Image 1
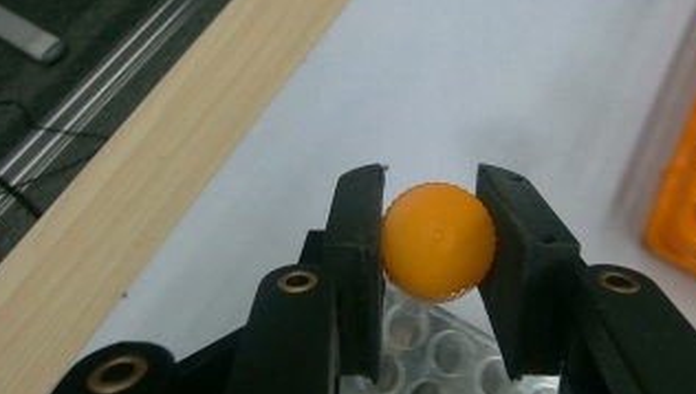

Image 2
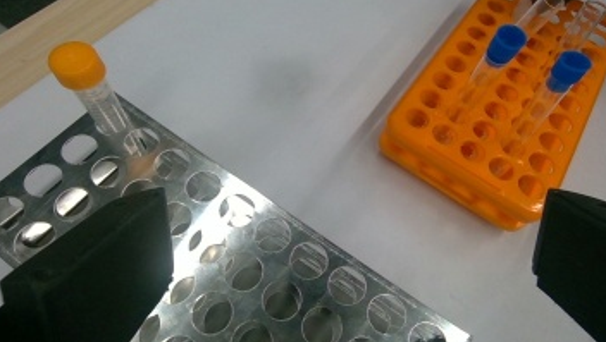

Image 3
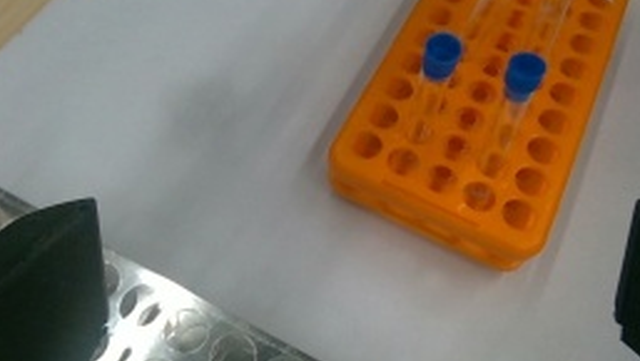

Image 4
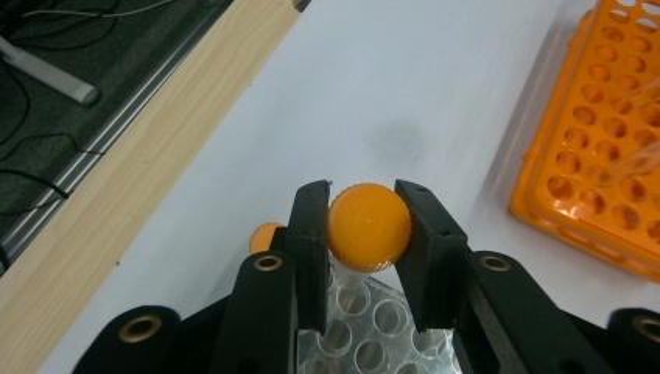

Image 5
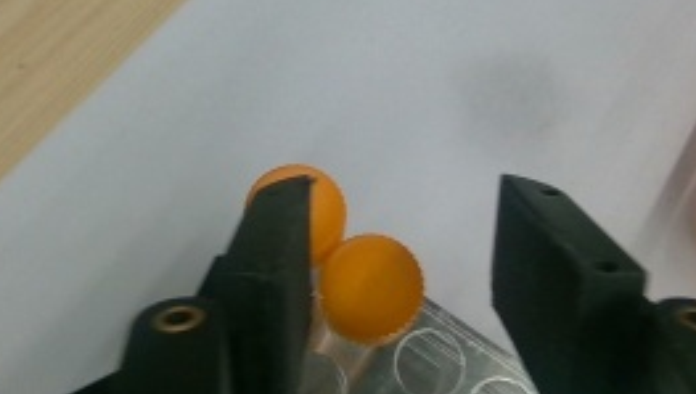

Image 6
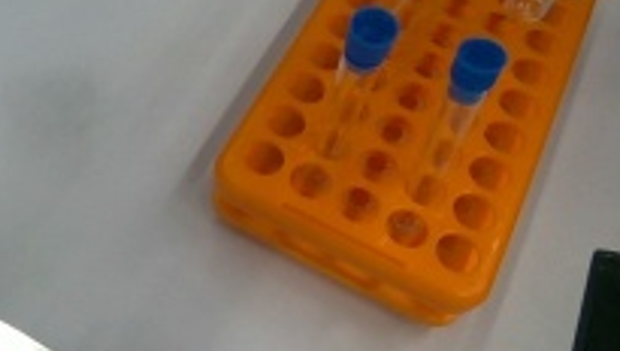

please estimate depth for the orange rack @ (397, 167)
29.9 cm
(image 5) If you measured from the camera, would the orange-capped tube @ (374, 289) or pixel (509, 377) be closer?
the orange-capped tube @ (374, 289)
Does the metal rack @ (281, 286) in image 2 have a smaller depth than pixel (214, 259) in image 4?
yes
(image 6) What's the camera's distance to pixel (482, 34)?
35.3 cm
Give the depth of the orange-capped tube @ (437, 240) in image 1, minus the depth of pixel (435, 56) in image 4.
-25.6 cm
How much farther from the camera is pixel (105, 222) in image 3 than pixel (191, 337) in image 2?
15.8 cm
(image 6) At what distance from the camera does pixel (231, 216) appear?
30.4 cm
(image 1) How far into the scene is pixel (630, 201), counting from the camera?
30.4 cm
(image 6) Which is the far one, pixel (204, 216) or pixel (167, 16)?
pixel (167, 16)
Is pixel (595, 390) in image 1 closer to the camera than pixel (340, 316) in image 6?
yes
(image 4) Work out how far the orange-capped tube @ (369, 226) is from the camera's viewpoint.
8.6 cm
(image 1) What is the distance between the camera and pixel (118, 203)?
35.4 cm
